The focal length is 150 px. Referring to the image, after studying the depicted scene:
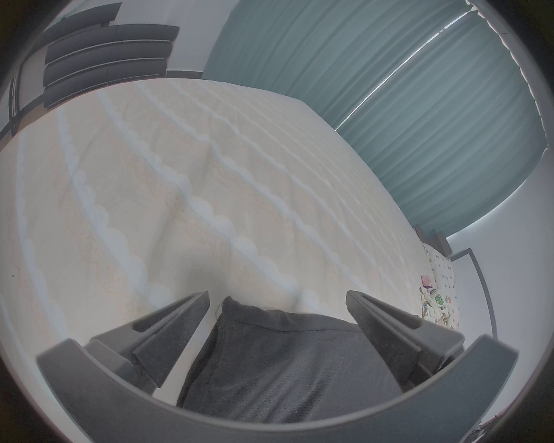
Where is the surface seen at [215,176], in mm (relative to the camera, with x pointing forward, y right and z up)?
(159, -69, 51)

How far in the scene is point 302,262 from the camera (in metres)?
0.166

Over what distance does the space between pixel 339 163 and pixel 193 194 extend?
46.5 centimetres

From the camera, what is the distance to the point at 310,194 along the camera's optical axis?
246 millimetres

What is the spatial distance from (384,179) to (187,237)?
5.250ft

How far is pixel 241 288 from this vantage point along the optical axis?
0.384 ft

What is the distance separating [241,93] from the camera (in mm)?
349

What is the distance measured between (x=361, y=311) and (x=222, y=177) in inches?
6.95

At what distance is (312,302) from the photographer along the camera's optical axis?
147mm

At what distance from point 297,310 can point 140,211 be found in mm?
168

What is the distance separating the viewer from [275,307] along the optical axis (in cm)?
12.5

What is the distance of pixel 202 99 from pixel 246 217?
276 millimetres

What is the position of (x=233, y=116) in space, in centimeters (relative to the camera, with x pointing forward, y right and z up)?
(25.4, -8.4, 20.9)

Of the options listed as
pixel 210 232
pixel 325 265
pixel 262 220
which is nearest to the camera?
pixel 210 232

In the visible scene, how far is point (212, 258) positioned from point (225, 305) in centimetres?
3.9

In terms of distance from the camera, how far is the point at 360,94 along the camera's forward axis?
2.905ft

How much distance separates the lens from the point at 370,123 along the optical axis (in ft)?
3.245

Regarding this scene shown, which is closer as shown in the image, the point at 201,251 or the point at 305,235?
the point at 201,251

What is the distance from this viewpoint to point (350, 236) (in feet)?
0.843

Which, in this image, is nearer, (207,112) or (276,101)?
(207,112)

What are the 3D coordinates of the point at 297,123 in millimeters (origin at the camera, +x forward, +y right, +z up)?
(444, 69, 327)

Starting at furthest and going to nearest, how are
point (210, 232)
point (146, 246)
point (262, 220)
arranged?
point (262, 220)
point (210, 232)
point (146, 246)

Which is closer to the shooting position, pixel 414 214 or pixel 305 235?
pixel 305 235
